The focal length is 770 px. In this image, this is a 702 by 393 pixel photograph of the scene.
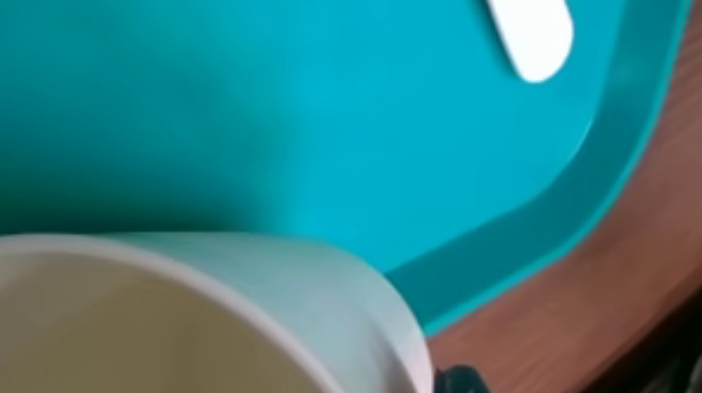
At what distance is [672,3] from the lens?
233mm

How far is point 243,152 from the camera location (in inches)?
6.12

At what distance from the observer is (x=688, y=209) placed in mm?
372

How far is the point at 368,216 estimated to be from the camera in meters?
0.193

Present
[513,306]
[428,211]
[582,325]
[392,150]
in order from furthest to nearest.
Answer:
[582,325], [513,306], [428,211], [392,150]

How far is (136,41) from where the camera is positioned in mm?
129

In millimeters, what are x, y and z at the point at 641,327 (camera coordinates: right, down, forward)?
(151, 68, 397)

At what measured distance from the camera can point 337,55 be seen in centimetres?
16.1

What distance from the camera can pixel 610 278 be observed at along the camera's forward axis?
33.7 cm

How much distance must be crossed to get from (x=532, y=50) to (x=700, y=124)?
0.588ft

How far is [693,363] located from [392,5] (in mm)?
320

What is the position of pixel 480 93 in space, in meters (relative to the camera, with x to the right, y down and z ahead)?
(0.034, -0.028, 0.202)

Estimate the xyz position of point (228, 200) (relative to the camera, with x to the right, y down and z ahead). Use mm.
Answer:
(-24, 0, 159)

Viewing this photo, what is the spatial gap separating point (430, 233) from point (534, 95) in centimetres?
5.1

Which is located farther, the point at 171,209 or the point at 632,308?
the point at 632,308

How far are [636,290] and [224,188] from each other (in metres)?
0.271

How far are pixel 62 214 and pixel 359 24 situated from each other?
0.227 feet

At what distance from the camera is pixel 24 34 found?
0.381 ft

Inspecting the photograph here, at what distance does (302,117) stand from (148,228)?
3.8 centimetres

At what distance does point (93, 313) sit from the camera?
4.92 inches

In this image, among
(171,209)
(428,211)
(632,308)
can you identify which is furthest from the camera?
(632,308)

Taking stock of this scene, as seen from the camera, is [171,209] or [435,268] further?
[435,268]

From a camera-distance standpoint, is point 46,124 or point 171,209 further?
point 171,209
